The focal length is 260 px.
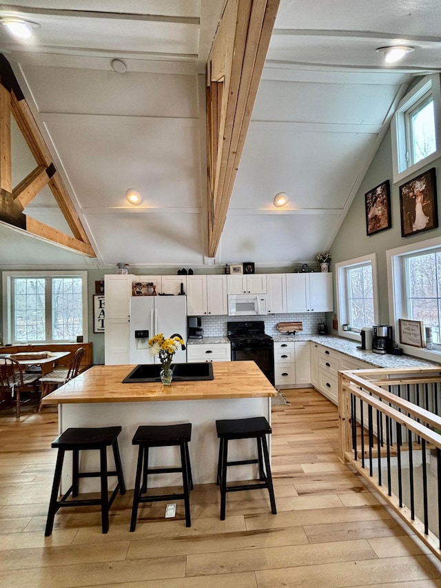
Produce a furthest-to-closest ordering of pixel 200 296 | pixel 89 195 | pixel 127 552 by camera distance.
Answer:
pixel 200 296 > pixel 89 195 > pixel 127 552

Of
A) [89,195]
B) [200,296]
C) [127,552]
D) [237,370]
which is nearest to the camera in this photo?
[127,552]

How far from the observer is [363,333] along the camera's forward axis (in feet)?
11.1

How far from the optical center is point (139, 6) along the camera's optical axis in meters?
1.77

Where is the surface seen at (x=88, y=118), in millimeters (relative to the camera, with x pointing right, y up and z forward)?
(-1538, 2048, 3020)

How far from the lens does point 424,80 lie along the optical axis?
2.65 m

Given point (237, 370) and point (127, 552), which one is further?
point (237, 370)

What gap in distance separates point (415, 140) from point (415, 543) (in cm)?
366

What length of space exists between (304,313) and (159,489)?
12.6 feet

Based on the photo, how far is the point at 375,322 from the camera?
3506 mm

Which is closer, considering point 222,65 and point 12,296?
point 222,65

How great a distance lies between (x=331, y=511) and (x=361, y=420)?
0.70 metres

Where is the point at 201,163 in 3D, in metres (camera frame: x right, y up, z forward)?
(-0.25, 1.74, 3.45)

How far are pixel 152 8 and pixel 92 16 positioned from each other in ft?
1.41

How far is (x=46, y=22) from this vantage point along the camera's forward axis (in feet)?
6.25

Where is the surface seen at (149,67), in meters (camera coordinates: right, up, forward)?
(-0.69, 2.22, 2.54)

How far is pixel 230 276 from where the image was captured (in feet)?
15.5

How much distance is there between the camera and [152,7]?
178 centimetres

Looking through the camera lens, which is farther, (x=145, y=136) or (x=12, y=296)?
(x=12, y=296)

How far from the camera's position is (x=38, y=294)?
5051mm

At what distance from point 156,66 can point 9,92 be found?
1.59 meters

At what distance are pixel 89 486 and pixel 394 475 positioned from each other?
105 inches

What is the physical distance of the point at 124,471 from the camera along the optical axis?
7.07 feet
